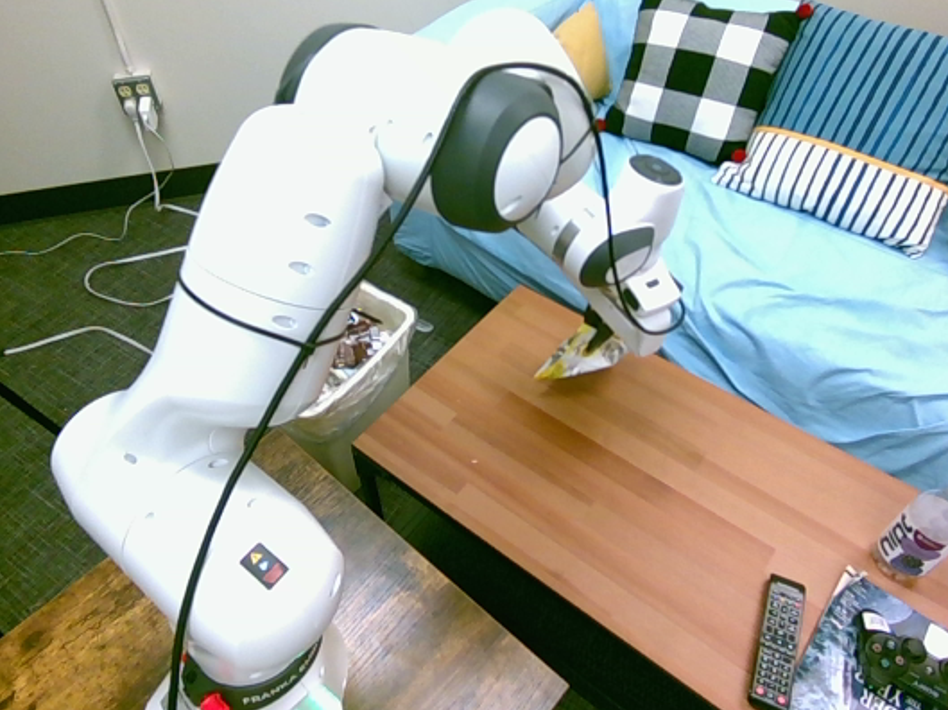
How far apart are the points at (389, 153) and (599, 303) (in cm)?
60.4
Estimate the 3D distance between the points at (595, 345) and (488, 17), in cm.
62.0
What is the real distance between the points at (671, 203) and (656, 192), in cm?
3.2
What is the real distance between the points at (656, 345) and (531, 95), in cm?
58.9
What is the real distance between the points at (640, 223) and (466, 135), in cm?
44.5
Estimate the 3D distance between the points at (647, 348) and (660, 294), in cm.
8.2
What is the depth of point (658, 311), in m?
0.915
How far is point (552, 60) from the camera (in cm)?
51.2
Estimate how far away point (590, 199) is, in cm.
82.1
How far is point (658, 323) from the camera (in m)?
0.917
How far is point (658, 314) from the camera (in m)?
0.914
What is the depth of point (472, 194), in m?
0.428
